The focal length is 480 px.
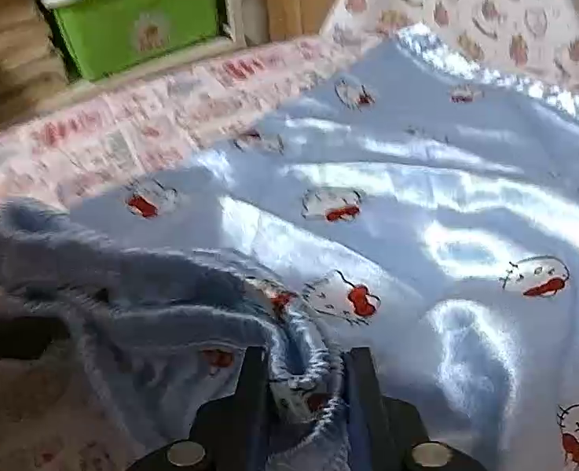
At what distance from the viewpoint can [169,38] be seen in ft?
3.80

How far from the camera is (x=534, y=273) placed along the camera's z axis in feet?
0.56

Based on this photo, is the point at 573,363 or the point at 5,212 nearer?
the point at 573,363

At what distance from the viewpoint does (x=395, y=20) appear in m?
0.59

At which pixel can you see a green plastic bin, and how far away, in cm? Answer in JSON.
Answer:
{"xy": [136, 21], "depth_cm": 107.6}

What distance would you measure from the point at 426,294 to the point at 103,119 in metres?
0.29

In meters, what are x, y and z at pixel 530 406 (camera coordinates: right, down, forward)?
(0.073, 0.052, 0.127)

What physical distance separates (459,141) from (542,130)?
62mm

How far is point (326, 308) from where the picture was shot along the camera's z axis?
192mm

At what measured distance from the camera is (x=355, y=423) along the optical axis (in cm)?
9.4

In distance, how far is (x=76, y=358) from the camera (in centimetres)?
19.8

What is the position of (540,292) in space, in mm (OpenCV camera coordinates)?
(91, 21, 158)

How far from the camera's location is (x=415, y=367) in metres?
0.15

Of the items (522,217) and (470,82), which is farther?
(470,82)

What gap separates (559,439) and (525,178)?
0.14 m

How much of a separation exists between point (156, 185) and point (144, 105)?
0.13 metres

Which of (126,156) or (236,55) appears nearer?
(126,156)

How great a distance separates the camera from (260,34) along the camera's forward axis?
1.31 metres
